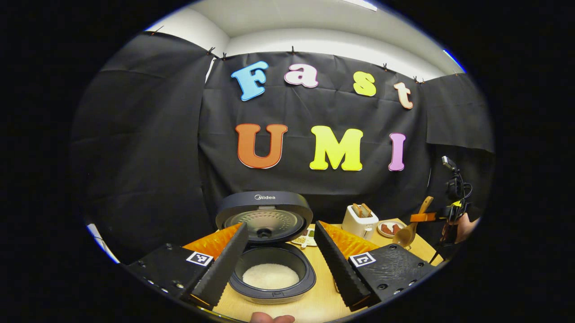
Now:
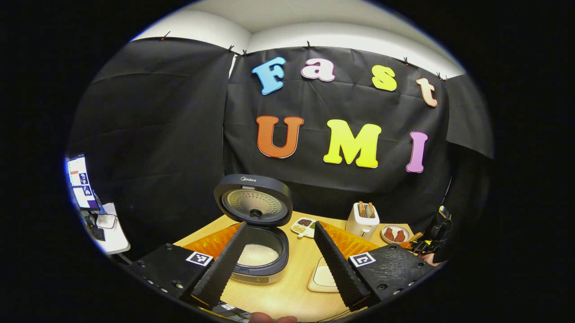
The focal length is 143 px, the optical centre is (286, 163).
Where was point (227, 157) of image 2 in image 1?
[203, 171]
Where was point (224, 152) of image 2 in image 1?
[201, 164]
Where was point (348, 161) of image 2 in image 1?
[334, 166]
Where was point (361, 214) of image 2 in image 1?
[359, 215]
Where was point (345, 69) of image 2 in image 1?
[328, 75]
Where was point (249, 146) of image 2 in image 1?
[228, 158]
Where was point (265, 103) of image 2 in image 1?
[245, 110]
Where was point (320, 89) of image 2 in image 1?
[303, 96]
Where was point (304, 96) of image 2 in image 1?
[287, 102]
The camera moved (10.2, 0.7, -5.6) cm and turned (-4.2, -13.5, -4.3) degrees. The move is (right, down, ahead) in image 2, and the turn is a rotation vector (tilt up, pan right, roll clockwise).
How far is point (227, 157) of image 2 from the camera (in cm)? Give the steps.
Match in image 1: (203, 171)
Lens distortion: too large to triangulate
Depth by eye ≈ 96.0 cm
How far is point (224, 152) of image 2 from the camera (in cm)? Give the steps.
Match in image 1: (201, 164)
Lens distortion: too large to triangulate
Depth by eye ≈ 94.8 cm
